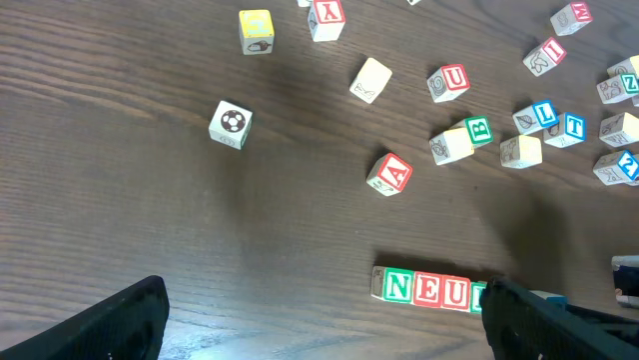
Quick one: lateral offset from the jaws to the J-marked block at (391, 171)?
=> right 6.9 centimeters
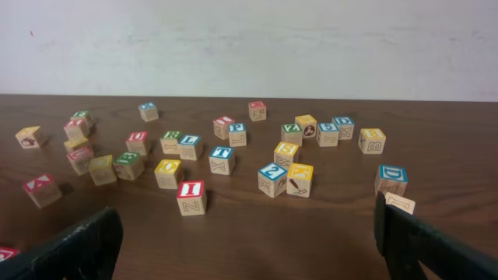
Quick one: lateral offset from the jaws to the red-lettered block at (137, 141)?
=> left 18.2 centimeters
